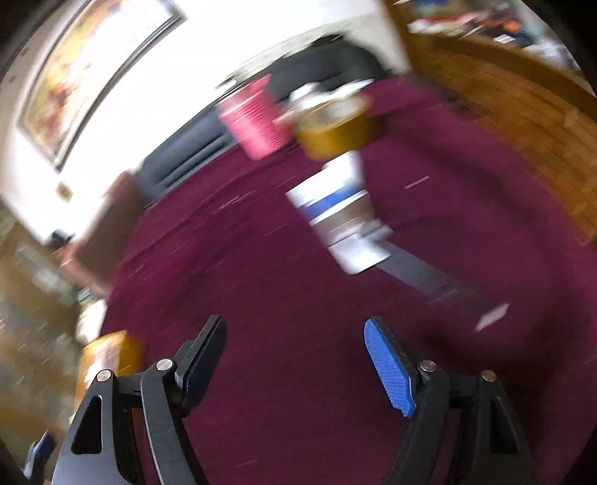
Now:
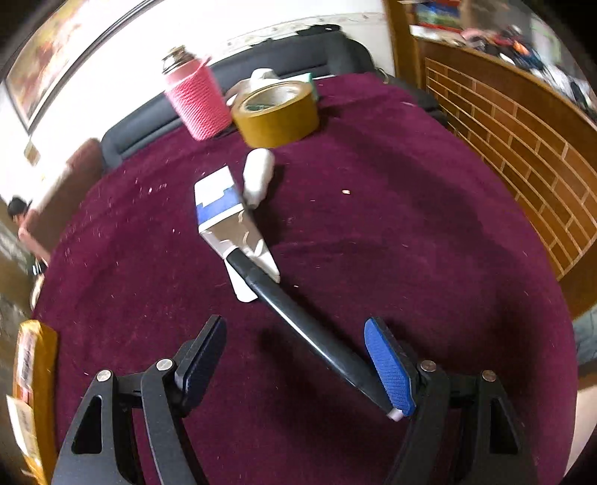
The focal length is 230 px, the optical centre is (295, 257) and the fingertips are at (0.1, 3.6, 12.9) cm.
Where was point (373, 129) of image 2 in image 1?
[421, 131]
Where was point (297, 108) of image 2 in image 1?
[360, 120]
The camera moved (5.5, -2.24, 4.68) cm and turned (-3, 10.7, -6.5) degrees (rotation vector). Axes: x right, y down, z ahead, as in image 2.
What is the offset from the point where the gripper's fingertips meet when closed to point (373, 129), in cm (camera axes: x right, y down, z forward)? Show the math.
Match in image 1: (421, 131)
Lens distortion: too large to triangulate
Depth by eye ≈ 22.3 cm
Right of the camera ≈ 9.0 cm
Down from the camera ≈ -14.8 cm
Offset = (right, down, depth) - fingertips = (9.0, -14.8, 22.3) - (0.1, 3.6, 12.9) = (8.9, -18.4, 9.4) cm
Is that point where the fingertips would close? no
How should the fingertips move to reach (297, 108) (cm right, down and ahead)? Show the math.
Match in image 1: (360, 120)
Lens distortion: too large to triangulate
Depth by eye ≈ 22.1 cm
Right of the camera ≈ 0.3 cm
Down from the camera ≈ -17.0 cm
Offset = (right, down, depth) - fingertips = (0.3, -17.0, 22.1) - (0.1, 3.6, 12.9) = (0.2, -20.6, 9.2) cm
Is that point where the fingertips would close? no
